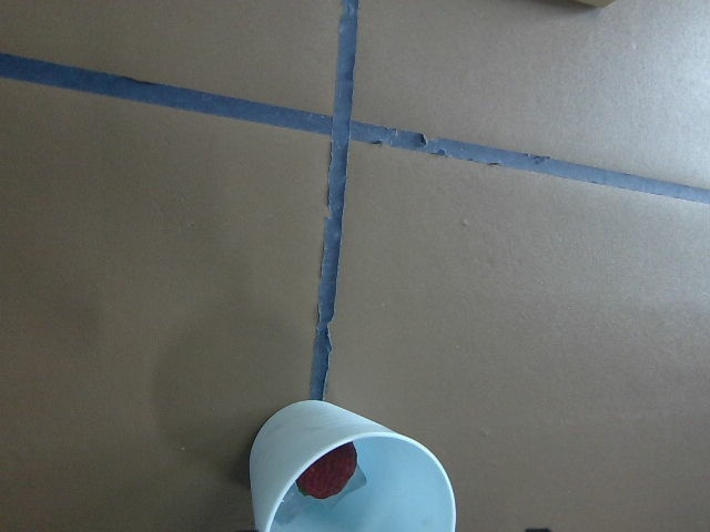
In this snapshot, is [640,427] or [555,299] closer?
[555,299]

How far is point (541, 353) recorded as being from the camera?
322 millimetres

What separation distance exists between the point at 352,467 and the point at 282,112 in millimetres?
177

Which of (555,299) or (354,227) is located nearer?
(354,227)

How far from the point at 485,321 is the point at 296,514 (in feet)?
0.48

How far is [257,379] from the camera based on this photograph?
0.26 m

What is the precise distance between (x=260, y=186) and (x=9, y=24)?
0.12 meters

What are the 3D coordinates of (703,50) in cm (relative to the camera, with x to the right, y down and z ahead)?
(24.9, -15.6, 36.6)

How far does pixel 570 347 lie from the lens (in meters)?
0.33

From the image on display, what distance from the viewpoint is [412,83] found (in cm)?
28.2

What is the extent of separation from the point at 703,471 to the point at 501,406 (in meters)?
0.20

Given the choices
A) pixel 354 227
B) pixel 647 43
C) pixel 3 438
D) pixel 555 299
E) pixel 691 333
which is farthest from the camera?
pixel 691 333

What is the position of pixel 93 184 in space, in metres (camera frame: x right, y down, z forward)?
(-0.115, -0.037, 0.227)

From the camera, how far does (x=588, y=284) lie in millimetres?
334

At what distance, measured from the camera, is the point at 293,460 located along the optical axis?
19.1cm

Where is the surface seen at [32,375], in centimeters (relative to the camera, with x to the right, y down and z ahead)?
(-13.8, 4.6, 22.1)

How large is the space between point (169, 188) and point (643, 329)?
31.6 cm

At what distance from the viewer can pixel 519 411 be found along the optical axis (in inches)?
12.49

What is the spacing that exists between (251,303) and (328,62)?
12.9cm

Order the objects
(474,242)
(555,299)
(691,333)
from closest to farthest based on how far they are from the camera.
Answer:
(474,242), (555,299), (691,333)

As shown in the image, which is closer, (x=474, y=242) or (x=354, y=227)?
(x=354, y=227)

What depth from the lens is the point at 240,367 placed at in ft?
0.83

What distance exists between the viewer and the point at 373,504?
24.3 cm
